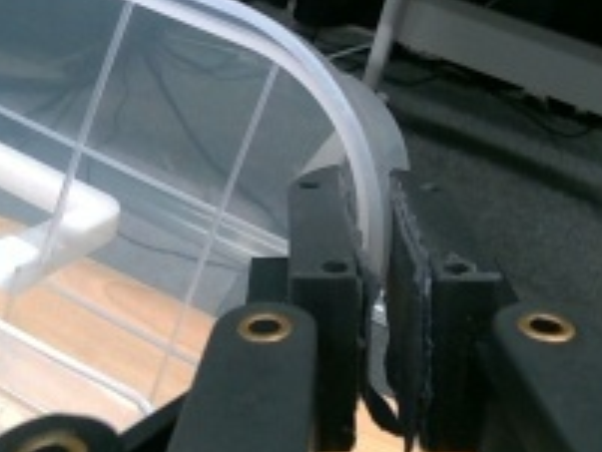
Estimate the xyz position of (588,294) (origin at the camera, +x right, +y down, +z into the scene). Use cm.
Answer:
(61.9, 14.7, 140.3)

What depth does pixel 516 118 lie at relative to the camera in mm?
1846

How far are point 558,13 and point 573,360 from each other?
1799 mm

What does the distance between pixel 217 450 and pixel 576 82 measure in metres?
1.55

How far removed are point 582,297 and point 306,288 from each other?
1.45 meters

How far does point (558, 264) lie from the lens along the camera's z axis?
1457 millimetres

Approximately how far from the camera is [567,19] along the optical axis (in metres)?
1.65

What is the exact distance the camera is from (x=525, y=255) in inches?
57.40

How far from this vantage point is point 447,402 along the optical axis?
0.266ft

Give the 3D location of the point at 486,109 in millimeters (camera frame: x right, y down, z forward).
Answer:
(537, -338, 1854)

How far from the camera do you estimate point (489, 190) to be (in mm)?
1600

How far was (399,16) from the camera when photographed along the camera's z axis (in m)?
1.47

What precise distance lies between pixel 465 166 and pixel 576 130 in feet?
1.48

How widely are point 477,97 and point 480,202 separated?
470 millimetres

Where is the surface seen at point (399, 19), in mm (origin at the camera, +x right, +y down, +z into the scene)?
(230, -481, 1479)

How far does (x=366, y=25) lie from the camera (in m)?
1.96

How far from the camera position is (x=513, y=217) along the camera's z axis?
1544 millimetres
